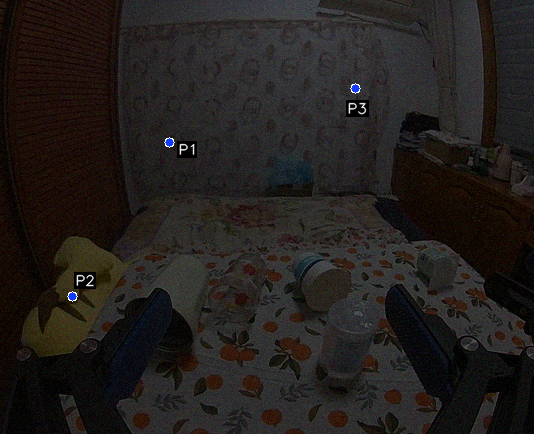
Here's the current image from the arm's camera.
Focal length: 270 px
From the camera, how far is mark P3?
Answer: 201.0 cm
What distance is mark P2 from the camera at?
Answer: 46.3 cm
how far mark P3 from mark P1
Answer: 166.6 cm
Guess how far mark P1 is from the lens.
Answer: 212.2 cm
